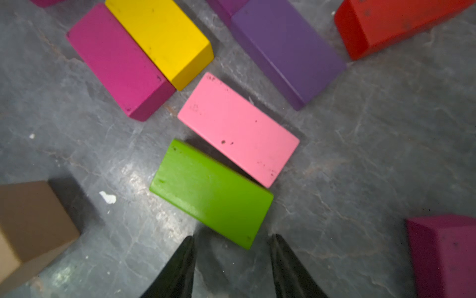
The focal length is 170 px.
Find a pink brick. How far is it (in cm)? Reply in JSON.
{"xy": [121, 65], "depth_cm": 9.2}
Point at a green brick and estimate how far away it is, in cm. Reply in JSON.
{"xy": [207, 189], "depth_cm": 8.8}
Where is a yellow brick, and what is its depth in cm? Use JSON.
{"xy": [166, 33], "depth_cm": 9.2}
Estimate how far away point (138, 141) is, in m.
0.105
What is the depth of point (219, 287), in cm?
9.8
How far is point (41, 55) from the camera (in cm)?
11.2
